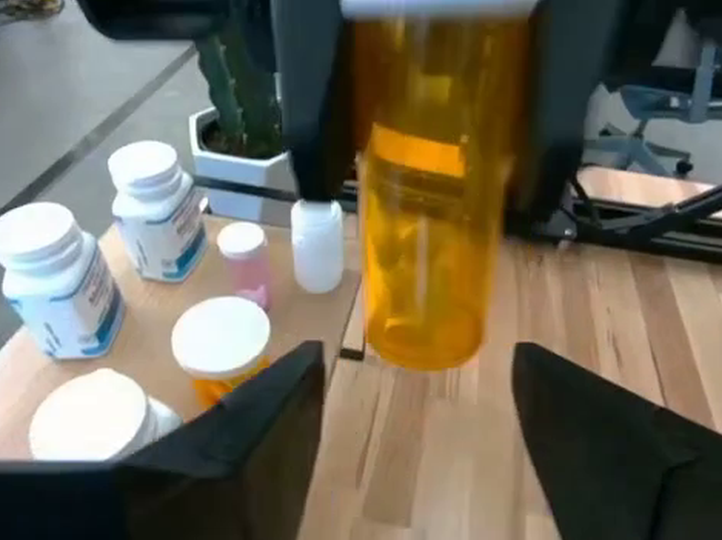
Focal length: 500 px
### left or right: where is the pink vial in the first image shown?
Left.

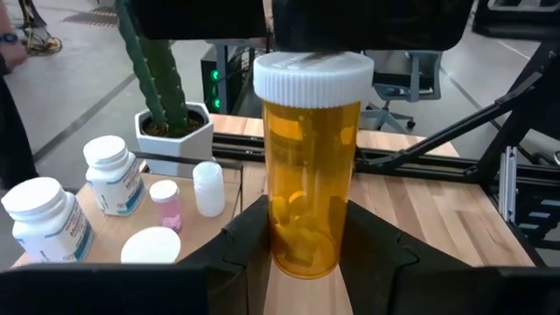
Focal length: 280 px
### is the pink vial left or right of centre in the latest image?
Left.

